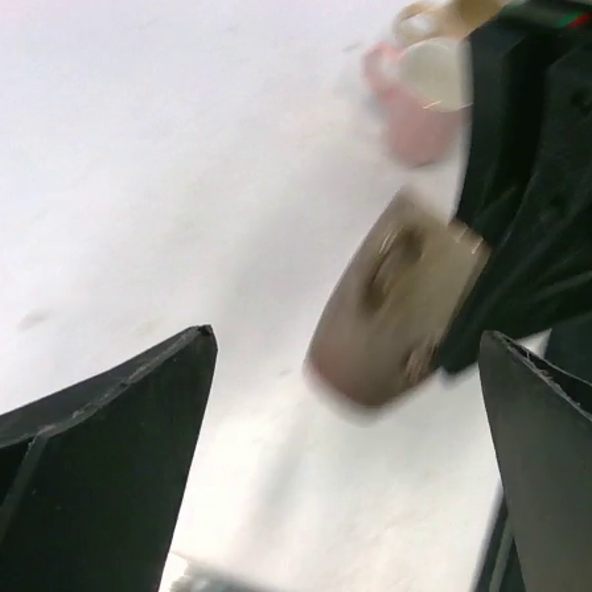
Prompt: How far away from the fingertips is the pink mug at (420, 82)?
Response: 0.429 m.

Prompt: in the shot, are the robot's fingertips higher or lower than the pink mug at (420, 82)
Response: Lower.

